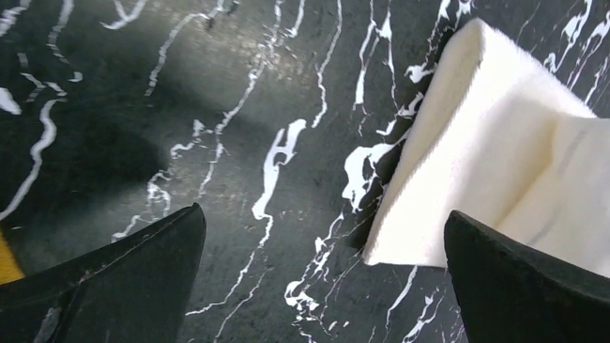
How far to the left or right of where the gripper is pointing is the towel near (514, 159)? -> 12.5cm right or so.
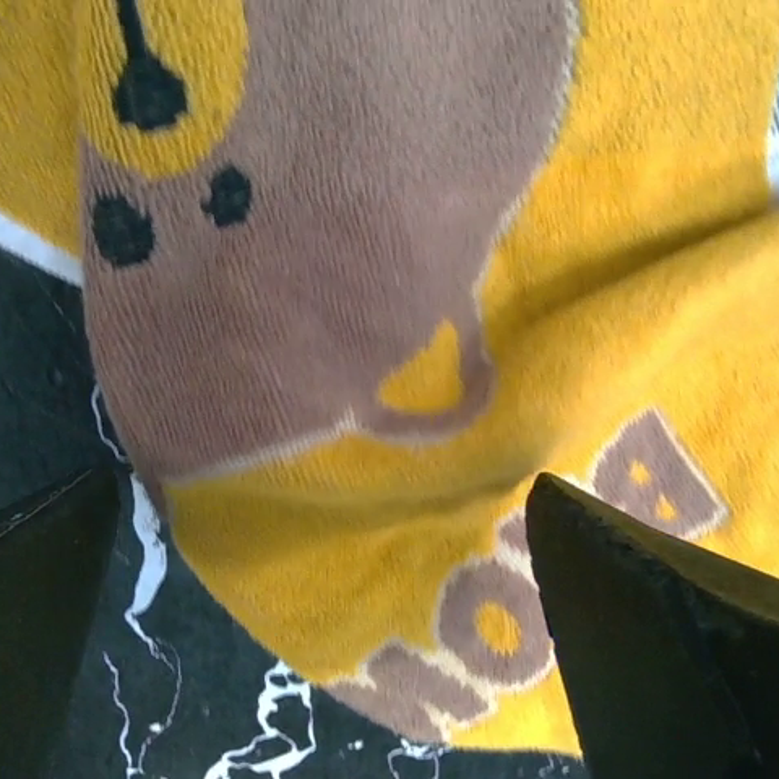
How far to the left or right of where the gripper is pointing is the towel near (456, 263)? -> 2.8cm right or so.
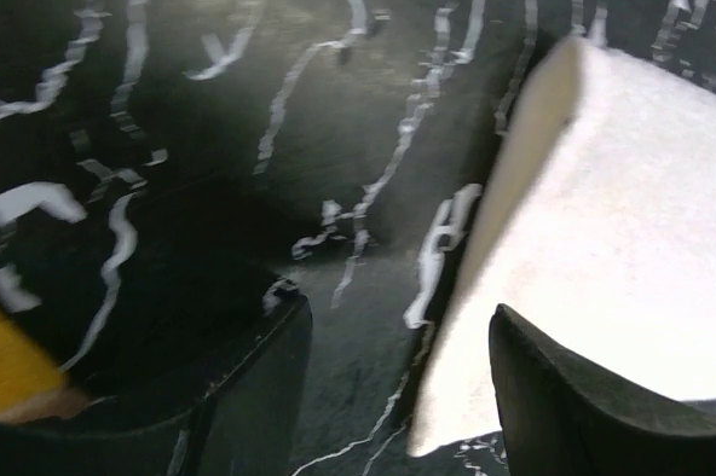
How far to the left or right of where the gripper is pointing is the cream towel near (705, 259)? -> 14.6cm right or so.
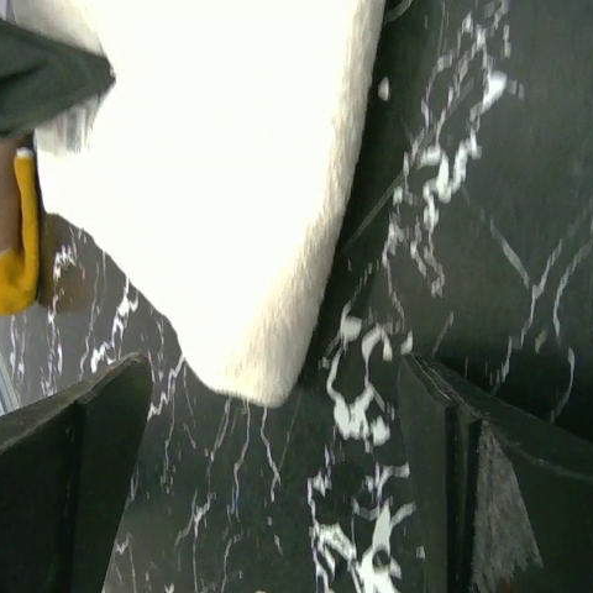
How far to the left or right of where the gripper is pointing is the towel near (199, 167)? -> 3.3cm left or so.
